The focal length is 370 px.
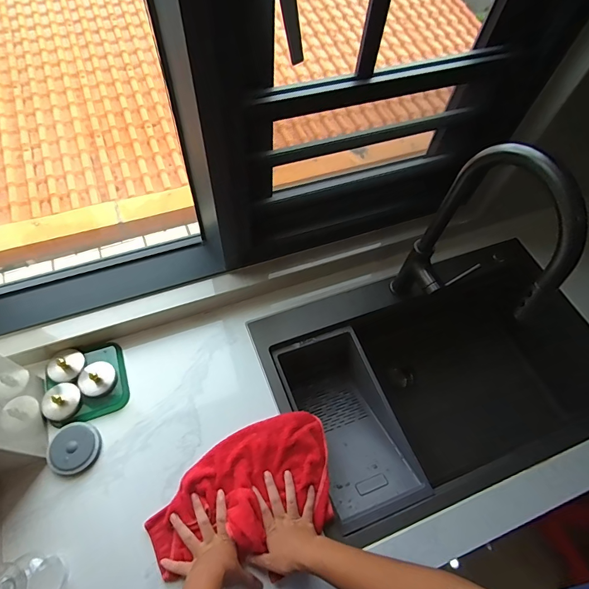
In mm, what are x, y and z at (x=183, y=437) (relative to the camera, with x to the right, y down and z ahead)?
(-213, 273, 680)

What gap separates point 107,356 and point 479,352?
0.89 meters

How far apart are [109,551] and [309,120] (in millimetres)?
1059

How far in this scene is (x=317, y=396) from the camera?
0.91 metres

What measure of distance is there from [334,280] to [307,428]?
40.3 cm

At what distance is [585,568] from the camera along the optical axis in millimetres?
1251

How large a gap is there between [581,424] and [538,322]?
254 mm

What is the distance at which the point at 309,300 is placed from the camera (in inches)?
33.12

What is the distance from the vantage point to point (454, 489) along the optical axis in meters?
0.70

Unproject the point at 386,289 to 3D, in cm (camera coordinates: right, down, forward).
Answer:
(21.6, -1.1, 87.7)

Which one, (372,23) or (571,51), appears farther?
(571,51)

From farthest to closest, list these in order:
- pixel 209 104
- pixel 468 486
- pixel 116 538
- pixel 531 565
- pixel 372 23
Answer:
pixel 531 565, pixel 468 486, pixel 116 538, pixel 372 23, pixel 209 104

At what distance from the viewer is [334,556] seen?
485mm

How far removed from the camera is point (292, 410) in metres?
0.73

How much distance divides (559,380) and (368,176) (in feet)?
2.23

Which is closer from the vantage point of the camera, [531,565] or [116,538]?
[116,538]

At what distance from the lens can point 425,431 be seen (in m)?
1.02

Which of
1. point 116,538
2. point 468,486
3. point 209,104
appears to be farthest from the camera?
point 468,486

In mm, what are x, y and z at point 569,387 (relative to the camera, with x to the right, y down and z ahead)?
(664, 228, 899)

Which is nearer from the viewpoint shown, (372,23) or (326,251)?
(372,23)

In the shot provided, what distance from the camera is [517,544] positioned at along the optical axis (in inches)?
51.85

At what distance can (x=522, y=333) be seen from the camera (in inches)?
37.24

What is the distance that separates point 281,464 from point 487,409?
60.0 centimetres
